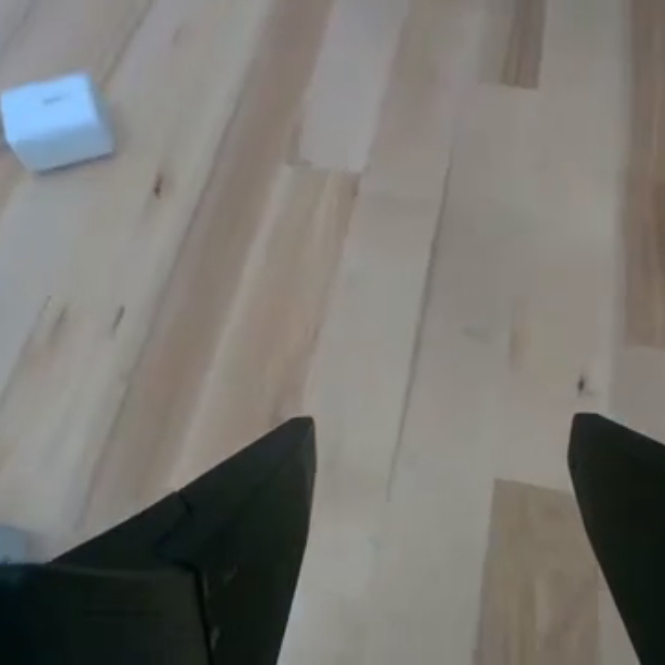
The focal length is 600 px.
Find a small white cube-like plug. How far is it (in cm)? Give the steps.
Pixel: (56, 126)
Edges: (45, 82), (66, 164)
Apparent span = sqrt((66 - 45)^2 + (164 - 82)^2) = 85 px
True span: about 4.2 cm
Distance = focal length * true span / apparent span = 600 * 4.2 / 85 = 29.6 cm
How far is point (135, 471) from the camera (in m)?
0.250
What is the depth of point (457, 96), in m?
0.344
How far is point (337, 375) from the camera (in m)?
0.270
